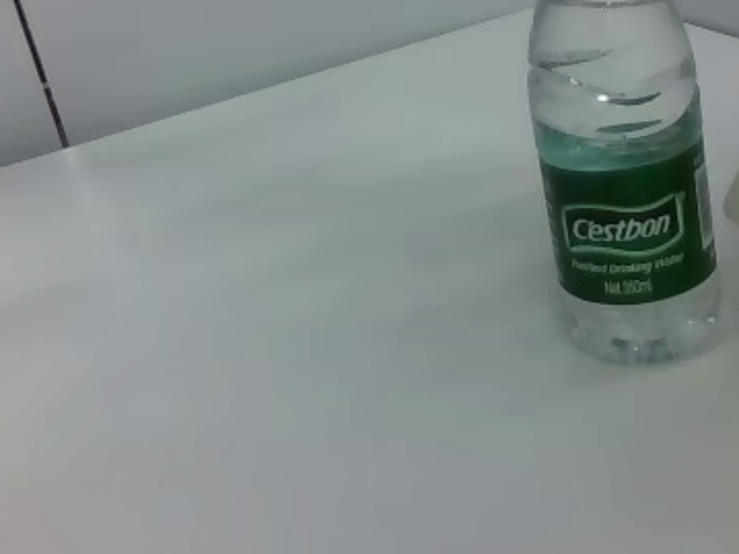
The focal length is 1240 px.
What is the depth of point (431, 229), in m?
0.61
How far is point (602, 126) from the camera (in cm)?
42.3
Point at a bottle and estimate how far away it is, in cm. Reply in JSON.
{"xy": [612, 81], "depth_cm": 41.8}
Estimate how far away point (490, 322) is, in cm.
51.1
